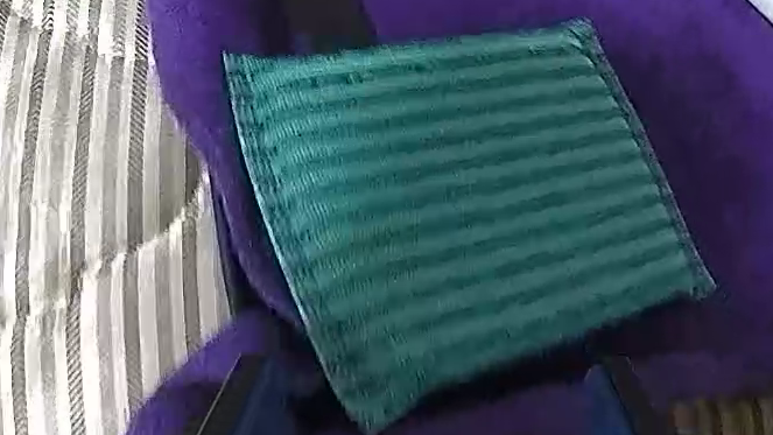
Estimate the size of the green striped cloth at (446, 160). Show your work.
True size ≈ 8.5 cm
Endpoints: (397, 43), (529, 358)
Apparent size = √((529 - 397)² + (358 - 43)²) = 342 px
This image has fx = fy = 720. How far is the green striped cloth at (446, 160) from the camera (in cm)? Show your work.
Distance from the camera = focal length × true size / apparent size = 720 × 8.5 / 342 = 17.9 cm
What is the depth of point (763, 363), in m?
0.166
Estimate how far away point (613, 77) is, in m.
0.213
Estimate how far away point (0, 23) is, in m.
0.190
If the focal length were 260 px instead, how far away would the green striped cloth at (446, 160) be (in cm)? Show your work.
Distance from the camera = focal length × true size / apparent size = 260 × 8.5 / 342 = 6.5 cm
